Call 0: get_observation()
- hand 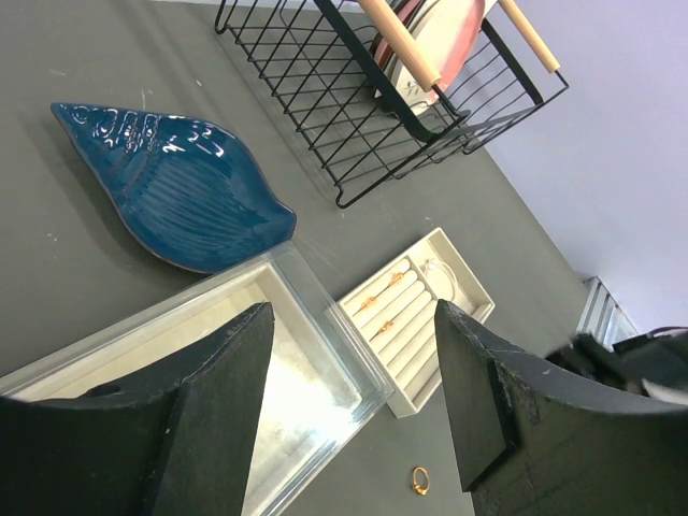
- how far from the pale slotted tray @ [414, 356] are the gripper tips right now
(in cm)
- 32.9 cm.
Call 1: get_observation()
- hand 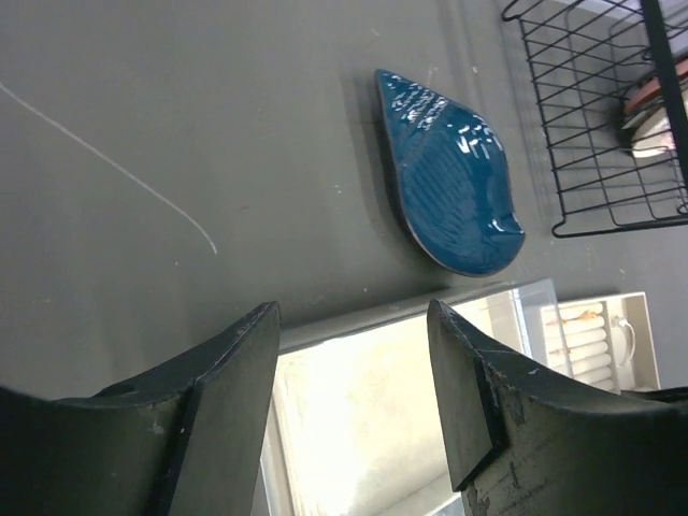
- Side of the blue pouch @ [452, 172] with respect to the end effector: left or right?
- Right.
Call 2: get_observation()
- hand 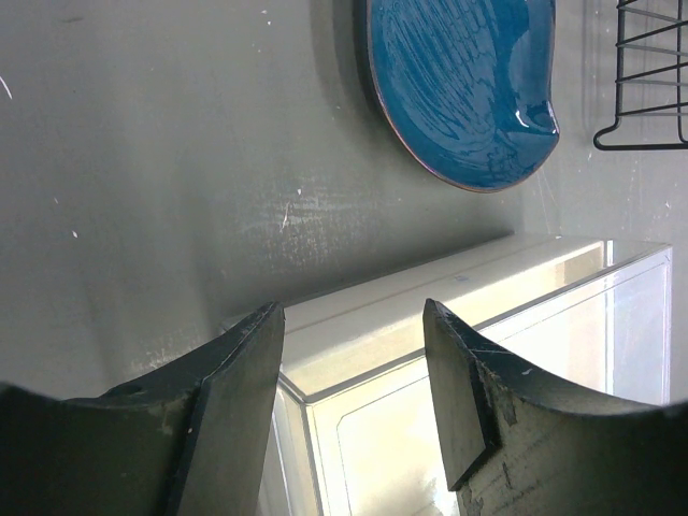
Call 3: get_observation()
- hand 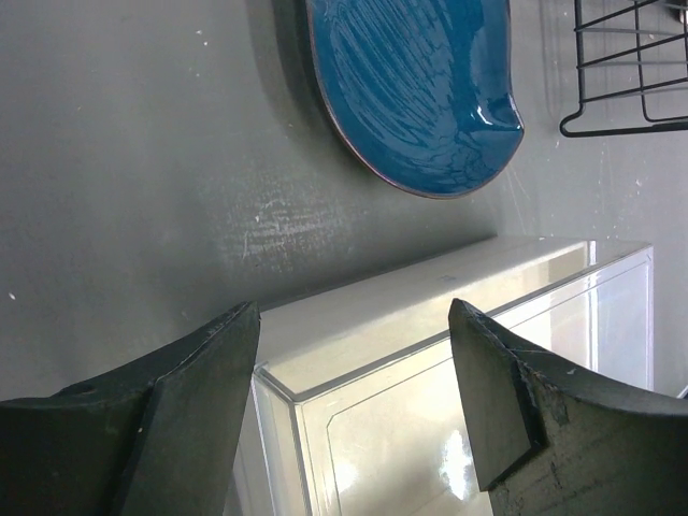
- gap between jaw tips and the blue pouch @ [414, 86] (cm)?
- 16.0 cm.
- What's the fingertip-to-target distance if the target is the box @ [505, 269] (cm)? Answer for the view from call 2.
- 14.2 cm.
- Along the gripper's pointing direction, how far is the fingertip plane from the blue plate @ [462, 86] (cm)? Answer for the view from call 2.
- 16.9 cm.
